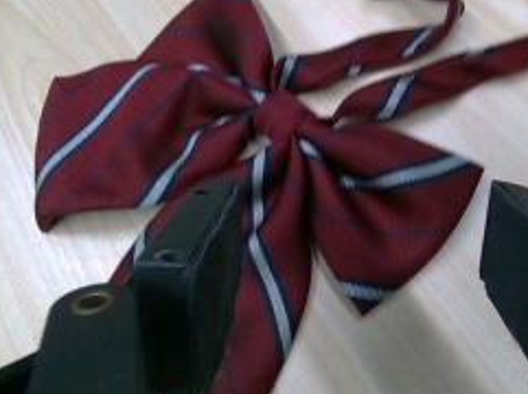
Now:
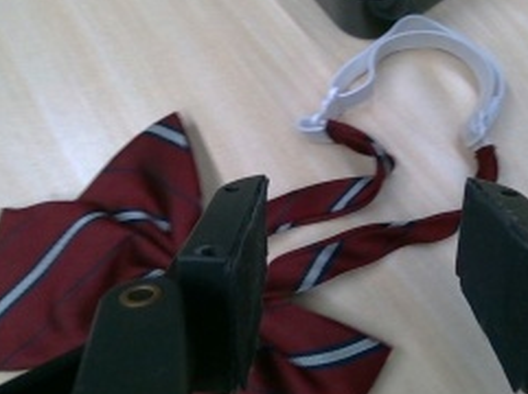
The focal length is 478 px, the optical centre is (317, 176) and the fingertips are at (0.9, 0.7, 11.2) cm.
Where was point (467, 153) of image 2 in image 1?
out of view
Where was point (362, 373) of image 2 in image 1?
[456, 191]
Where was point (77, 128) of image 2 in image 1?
[132, 3]
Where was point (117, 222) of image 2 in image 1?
[179, 73]
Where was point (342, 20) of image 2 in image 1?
out of view
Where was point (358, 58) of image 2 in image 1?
out of view
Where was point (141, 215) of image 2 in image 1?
[204, 68]
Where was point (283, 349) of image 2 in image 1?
[362, 172]
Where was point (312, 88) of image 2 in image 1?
out of view
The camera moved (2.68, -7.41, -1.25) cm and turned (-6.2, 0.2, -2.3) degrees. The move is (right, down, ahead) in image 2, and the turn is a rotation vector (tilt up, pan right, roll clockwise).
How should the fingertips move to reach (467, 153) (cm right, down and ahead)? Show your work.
In image 1: out of view, so can't triangulate
Estimated depth ≈ 18.5 cm
Right of the camera = (x - centre x) · depth / focal length = (467 - 317) · 18.5 / 478 = 5.8 cm
Down from the camera = (y - centre y) · depth / focal length = (153 - 176) · 18.5 / 478 = -0.9 cm
From the fingertips = (right, down, depth) - fingertips = (5.8, -0.9, 18.5) - (0.9, 0.7, 11.2) = (4.9, -1.6, 7.3) cm
Is that point where the fingertips would close? no
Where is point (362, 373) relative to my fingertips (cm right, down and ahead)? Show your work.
In image 1: (456, 191)
Lens distortion: small
Without the rotation = (456, 191) rotated by (6.2, -0.2, 2.3) degrees = (455, 145)
Disparity in y = 145 - 373 = -228 px
Pixels from centre = 145 - 176 = -31 px
Depth = (focal length · move down - pixels from centre · move ahead) / disparity = (478 · (-7.41) - (-31) · (-1.25)) / (-228) = (-3541.98 - 38.75) / (-228) = -3580.73 / (-228) = 15.7 cm
Right of the camera = (x - centre x) · depth / focal length = (362 - 317) · 15.7 / 478 = 1.5 cm
Down from the camera = (y - centre y) · depth / focal length = (373 - 176) · 15.7 / 478 = 6.5 cm
From the fingertips = (right, down, depth) - fingertips = (1.5, 6.5, 15.7) - (0.9, 0.7, 11.2) = (0.6, 5.8, 4.5) cm
Is that point where the fingertips would close? no
